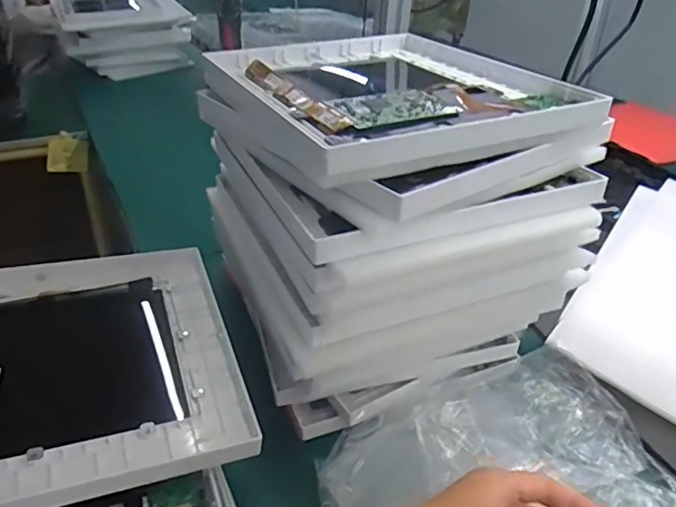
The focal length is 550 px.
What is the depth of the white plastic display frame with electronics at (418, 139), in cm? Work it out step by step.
Endpoints: (248, 134), (612, 98)
True span ≈ 33.8 cm
Span in the image = √((612 - 248)² + (134 - 98)²) = 366 px
Distance = focal length · true span / span in the image = 550 · 33.8 / 366 = 50.8 cm
